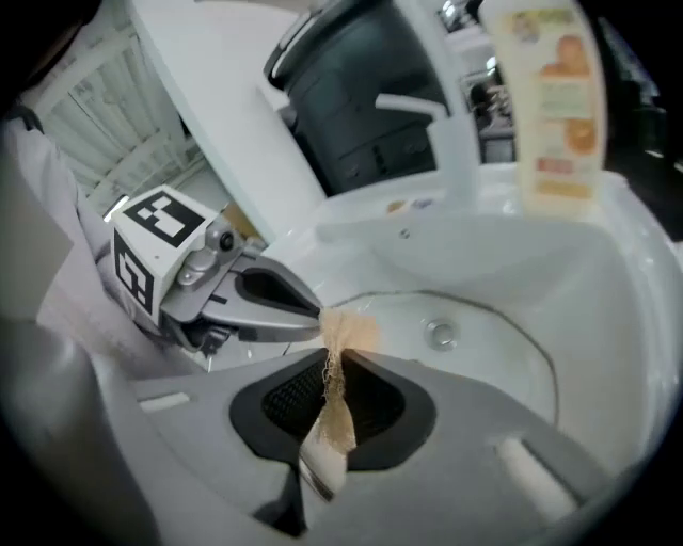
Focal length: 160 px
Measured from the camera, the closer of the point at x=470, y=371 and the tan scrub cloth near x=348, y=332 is the tan scrub cloth near x=348, y=332.
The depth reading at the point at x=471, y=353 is 0.183 meters.
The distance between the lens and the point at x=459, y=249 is 0.205 meters.
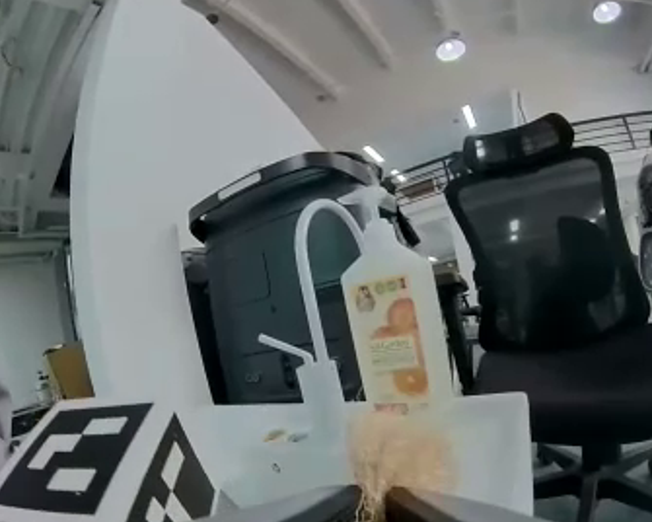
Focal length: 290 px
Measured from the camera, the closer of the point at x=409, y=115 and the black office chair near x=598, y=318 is the black office chair near x=598, y=318.
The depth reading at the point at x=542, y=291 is 0.672 meters.
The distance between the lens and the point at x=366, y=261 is 0.326 meters.
